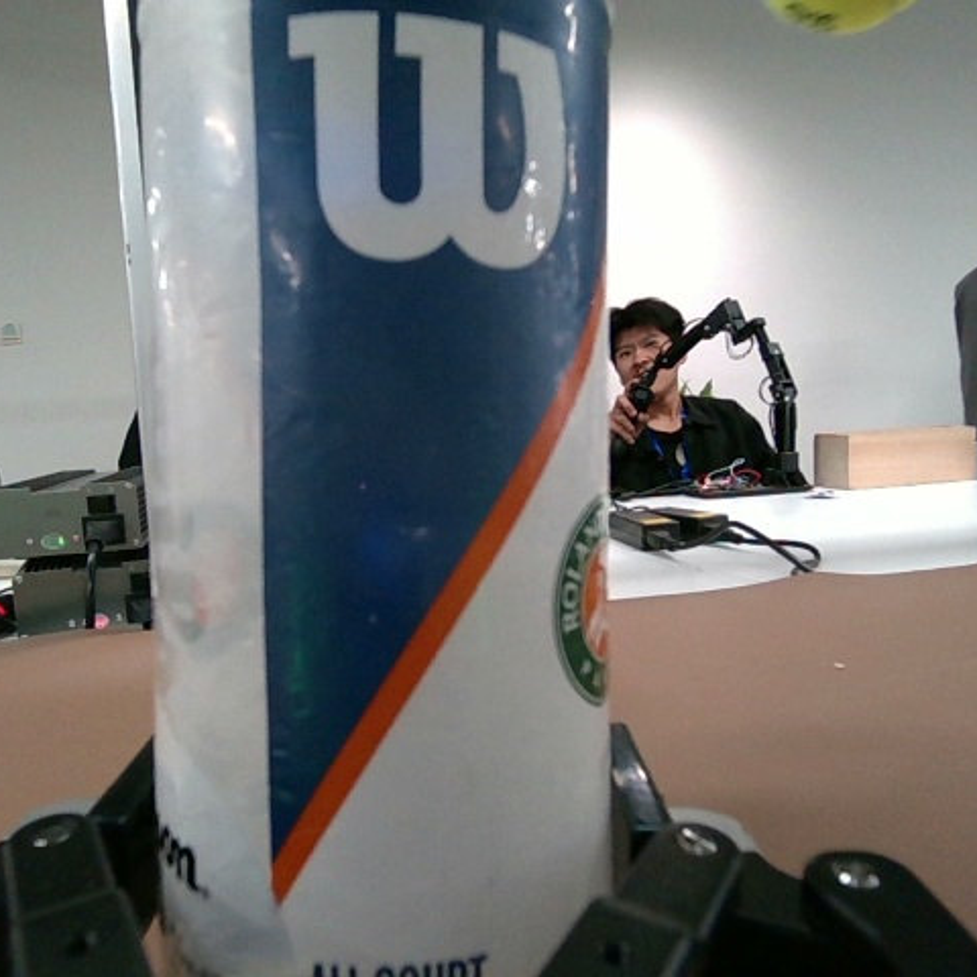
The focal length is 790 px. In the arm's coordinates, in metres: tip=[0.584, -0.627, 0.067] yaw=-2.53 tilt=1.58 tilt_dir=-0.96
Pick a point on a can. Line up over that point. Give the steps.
Can: at (377, 174)
Spot straight below the gripper: below the picture
Gap right in the picture ≈ 0.007 m
Gap up in the picture ≈ -0.065 m (measured parallel to the ground, though from here the point appears above the landing spot)
Picture right, in the arm's axes = (cos(yaw), sin(yaw)) = (cos(-2.53), sin(-2.53)) = (-0.819, -0.574)
Picture up, in the arm's axes = (-sin(yaw), cos(yaw)) = (0.574, -0.819)
Move = gap right × picture right + gap up × picture up = 0.007 × (-0.819, -0.574) + (-0.065) × (0.574, -0.819) = (-0.043, 0.049) m
New position = tip + move = (0.584, -0.627) + (-0.043, 0.049) = (0.541, -0.578) m
Length of the move = √((-0.043)² + 0.049²) = 0.065 m
Lined up already (within 0.02 m)? 0.065 ≥ 0.02, so no
